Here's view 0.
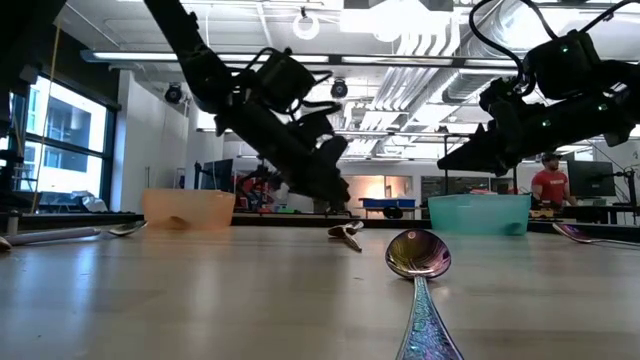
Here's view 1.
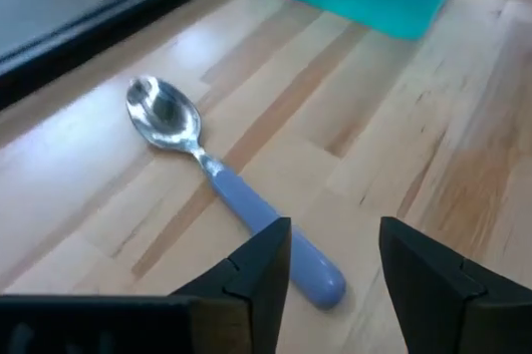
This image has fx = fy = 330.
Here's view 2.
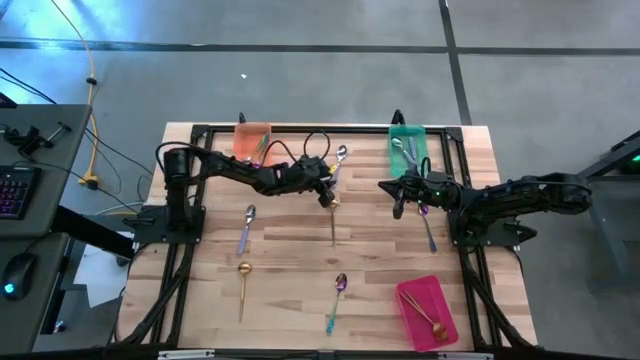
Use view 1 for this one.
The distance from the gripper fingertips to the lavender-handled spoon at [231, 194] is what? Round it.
The straight-line distance between the gripper tips and the lavender-handled spoon at [231, 194] is 0.08 m.
